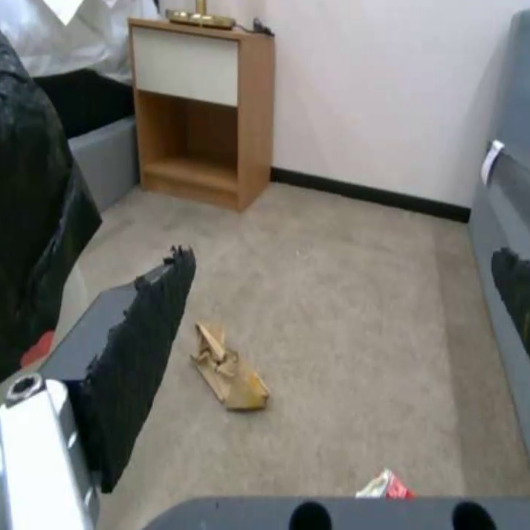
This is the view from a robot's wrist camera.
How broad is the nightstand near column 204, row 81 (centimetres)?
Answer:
48.8 centimetres.
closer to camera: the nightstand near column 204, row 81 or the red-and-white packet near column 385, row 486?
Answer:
The red-and-white packet.
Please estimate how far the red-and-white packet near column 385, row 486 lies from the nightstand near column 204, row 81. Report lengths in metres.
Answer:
1.041 metres.
